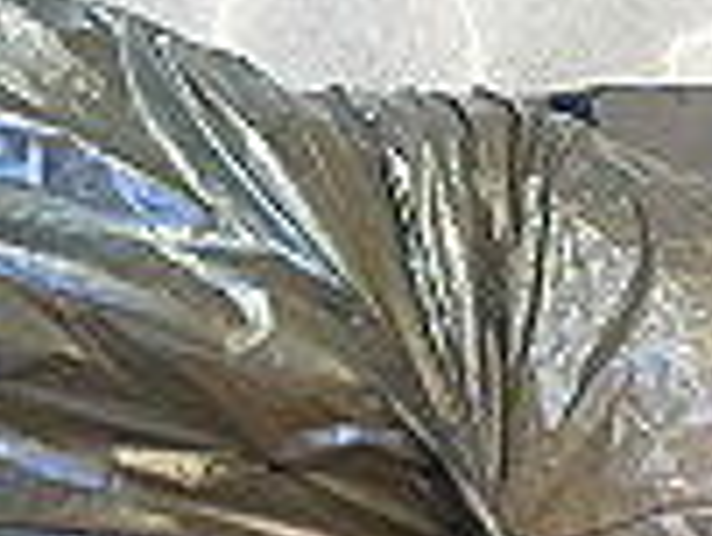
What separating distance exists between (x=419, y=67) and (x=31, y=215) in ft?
2.727

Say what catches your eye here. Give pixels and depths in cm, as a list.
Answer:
- trash bag (207,292): 12.3 cm

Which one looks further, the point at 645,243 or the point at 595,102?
the point at 595,102

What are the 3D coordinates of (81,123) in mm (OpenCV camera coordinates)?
(-60, -31, 139)

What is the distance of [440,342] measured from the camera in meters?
0.124

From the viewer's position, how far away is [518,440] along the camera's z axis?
0.118m

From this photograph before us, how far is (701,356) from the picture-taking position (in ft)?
0.422

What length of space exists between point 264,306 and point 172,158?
4.1 cm

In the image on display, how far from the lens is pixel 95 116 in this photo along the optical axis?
141mm

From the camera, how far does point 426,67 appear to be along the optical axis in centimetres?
90.3

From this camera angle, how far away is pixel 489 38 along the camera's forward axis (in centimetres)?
84.6

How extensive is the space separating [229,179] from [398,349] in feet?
0.166

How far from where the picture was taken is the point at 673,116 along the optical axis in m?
0.576

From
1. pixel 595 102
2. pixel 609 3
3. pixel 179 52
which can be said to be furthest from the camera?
pixel 609 3

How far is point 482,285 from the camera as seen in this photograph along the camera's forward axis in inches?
5.13

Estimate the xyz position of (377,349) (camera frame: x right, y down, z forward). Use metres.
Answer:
(0.004, 0.015, 0.120)

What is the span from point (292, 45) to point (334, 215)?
0.763 m

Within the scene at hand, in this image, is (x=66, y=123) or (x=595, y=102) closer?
(x=66, y=123)
